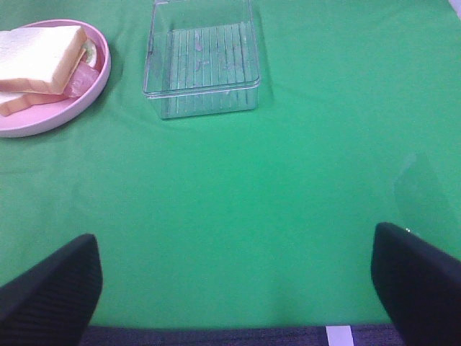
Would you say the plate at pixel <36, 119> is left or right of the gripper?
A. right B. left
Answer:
B.
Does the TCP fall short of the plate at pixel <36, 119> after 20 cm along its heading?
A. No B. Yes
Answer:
B.
